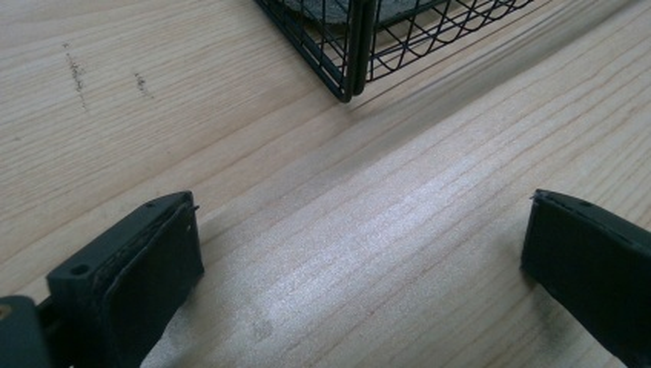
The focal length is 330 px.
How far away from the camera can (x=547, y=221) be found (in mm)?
77

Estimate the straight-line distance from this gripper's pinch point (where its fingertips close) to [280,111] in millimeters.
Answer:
43

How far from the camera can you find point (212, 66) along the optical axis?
130 mm

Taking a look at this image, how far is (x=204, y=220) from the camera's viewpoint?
0.101 m

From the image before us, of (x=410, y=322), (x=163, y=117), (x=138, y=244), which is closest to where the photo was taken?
(x=138, y=244)

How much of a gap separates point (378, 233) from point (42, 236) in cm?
10.0

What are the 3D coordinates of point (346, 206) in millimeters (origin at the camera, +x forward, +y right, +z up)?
(104, 6, -7)

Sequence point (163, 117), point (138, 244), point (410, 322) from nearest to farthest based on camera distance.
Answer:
point (138, 244) < point (410, 322) < point (163, 117)

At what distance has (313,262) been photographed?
0.096 m

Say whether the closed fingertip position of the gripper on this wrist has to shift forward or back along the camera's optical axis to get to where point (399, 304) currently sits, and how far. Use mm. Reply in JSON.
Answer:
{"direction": "back", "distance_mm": 23}

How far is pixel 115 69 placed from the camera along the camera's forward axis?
0.424 ft

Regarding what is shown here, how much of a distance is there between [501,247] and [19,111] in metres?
0.170

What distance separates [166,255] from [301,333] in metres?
0.040

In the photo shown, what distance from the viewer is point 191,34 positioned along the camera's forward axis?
138 mm

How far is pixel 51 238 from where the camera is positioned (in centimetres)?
9.8

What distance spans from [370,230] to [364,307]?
0.022 metres

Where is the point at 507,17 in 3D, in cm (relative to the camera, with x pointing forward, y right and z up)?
(14.3, 7.9, 7.2)

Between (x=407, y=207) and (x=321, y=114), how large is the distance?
4.5cm

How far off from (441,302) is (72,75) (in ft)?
0.503

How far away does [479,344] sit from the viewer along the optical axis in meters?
0.086

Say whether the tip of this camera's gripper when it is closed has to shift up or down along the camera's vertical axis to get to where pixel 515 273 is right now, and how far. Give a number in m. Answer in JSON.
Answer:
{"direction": "down", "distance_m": 0.018}

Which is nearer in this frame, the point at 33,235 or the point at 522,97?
the point at 33,235

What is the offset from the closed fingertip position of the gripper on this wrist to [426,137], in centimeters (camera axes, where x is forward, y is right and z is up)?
(0.2, 2.5, 2.4)

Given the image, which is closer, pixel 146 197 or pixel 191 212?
pixel 191 212

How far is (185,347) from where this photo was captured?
3.36 inches

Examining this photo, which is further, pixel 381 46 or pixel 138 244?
pixel 381 46

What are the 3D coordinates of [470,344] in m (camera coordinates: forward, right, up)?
(0.086, 0.038, -0.042)
